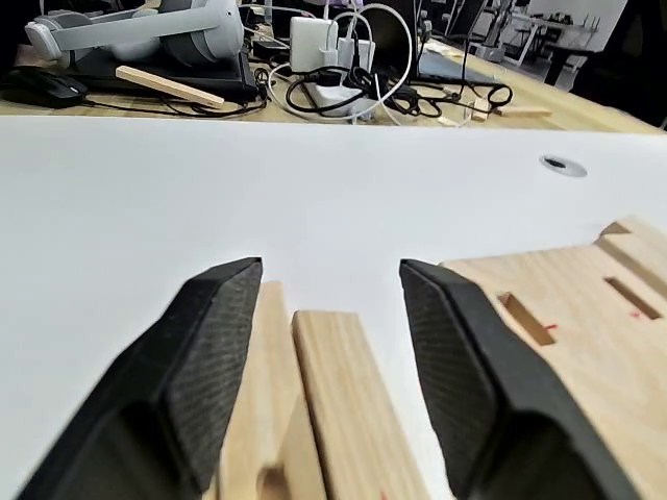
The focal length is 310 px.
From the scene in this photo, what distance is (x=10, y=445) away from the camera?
0.12 m

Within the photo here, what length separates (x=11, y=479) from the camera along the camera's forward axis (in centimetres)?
11.6

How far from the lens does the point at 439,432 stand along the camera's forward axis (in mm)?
72

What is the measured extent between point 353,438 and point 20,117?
458 millimetres

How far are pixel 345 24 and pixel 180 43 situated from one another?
0.25 m

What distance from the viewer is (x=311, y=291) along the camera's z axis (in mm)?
204

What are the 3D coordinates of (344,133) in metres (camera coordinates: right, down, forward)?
(0.016, -0.161, 0.406)

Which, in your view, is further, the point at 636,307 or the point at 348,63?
the point at 348,63

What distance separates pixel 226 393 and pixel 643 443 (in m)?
0.18

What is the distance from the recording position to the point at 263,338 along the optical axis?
0.488ft

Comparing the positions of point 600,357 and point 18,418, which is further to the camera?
point 600,357

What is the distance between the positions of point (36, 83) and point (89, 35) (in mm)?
100

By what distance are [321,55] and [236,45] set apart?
0.13 meters

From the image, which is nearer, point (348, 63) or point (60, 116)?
point (60, 116)

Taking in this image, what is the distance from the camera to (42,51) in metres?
0.40

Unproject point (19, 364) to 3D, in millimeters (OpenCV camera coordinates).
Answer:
(-149, 50, 148)

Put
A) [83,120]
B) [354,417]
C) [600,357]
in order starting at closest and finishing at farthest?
1. [354,417]
2. [600,357]
3. [83,120]

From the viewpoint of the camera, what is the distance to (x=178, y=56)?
45.2 centimetres

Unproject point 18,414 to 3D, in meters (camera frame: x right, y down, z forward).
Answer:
(-0.135, 0.067, 0.133)

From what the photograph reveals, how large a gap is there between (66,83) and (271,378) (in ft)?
1.52

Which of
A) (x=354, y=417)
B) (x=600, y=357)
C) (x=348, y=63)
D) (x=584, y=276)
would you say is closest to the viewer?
(x=354, y=417)

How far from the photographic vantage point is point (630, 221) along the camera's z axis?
287mm

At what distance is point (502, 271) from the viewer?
0.682ft
